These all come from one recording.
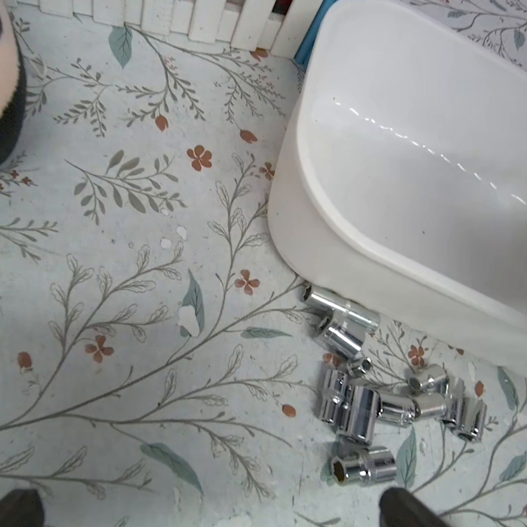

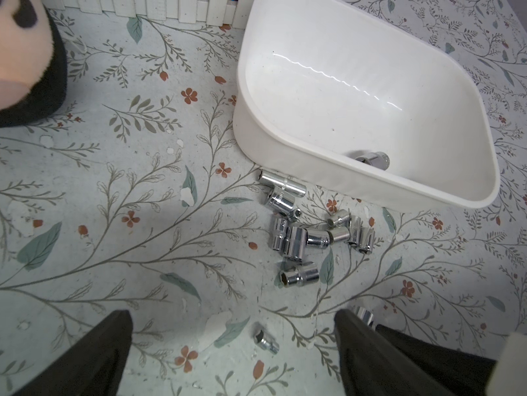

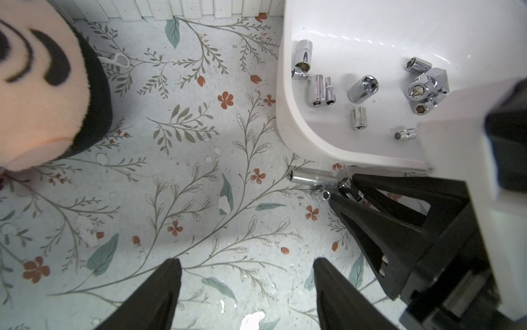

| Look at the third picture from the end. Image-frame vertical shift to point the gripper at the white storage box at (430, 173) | up |
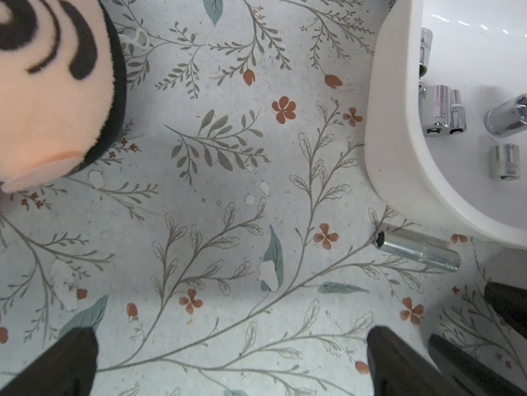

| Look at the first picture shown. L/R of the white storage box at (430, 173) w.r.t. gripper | right |
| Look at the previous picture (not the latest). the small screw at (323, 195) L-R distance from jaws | 7 centimeters to the right |
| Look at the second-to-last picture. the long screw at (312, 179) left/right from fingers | 6 centimeters to the right |
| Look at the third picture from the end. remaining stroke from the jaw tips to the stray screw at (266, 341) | 4 centimeters |
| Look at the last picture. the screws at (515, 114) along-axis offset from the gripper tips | 11 centimeters |
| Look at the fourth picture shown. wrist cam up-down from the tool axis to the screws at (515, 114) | 4 centimeters up |
